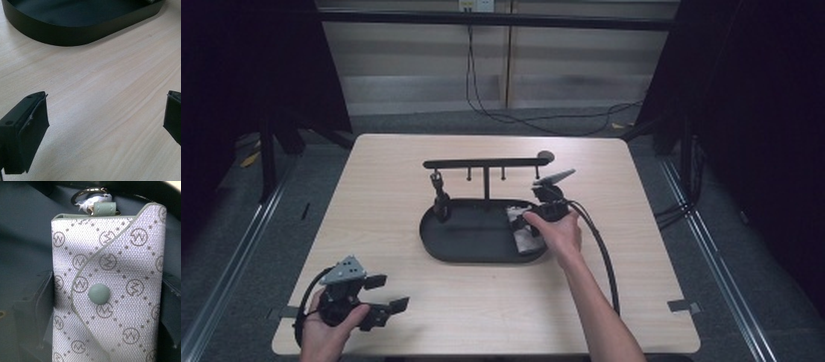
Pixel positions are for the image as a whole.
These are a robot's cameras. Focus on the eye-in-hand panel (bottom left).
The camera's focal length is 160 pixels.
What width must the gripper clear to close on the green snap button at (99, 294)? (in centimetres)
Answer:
1.0cm
